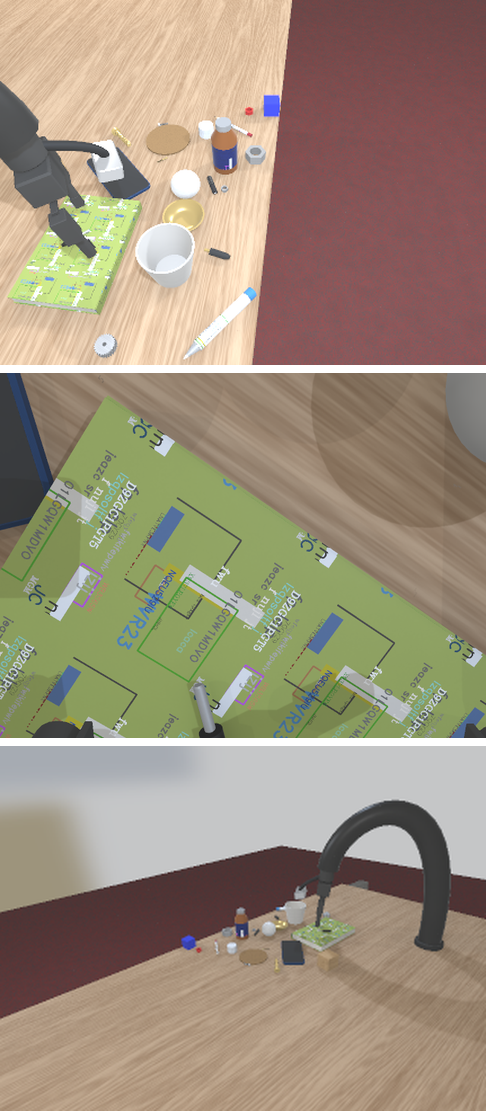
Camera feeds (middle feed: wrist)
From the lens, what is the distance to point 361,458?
6.32 inches

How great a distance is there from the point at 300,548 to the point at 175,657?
0.059 meters

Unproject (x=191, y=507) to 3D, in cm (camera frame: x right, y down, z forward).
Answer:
(-1.7, -1.6, 13.9)

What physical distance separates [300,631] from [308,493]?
2.11 inches

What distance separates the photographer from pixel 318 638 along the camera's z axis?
0.148 m

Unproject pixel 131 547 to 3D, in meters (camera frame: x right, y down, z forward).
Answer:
(-0.038, -0.003, 0.140)

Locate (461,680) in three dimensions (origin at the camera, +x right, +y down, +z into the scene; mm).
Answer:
(81, 46, 153)

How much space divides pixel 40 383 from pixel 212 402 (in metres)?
0.063

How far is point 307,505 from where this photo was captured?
0.163 m

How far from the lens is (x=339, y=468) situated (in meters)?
0.161

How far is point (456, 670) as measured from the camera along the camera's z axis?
0.501 ft

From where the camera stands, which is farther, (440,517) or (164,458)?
(440,517)

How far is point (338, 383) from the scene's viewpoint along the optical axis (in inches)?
6.13

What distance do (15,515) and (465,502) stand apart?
17.2cm

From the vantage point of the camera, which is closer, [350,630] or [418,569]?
[350,630]

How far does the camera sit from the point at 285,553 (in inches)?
5.62

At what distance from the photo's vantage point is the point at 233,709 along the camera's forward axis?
0.497ft

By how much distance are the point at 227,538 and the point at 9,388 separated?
0.300ft

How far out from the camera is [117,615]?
14.4 centimetres

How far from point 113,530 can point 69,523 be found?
0.014 meters

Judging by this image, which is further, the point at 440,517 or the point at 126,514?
the point at 440,517
